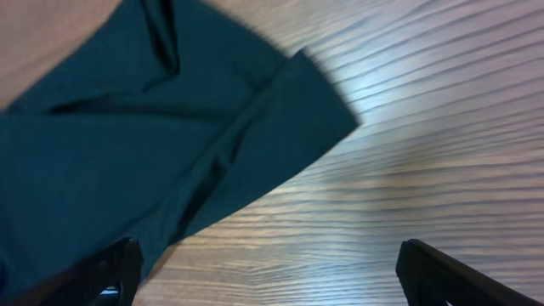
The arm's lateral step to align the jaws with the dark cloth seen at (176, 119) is 3.8 inches left.
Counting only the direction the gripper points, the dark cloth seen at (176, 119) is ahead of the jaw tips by 7.9 inches.
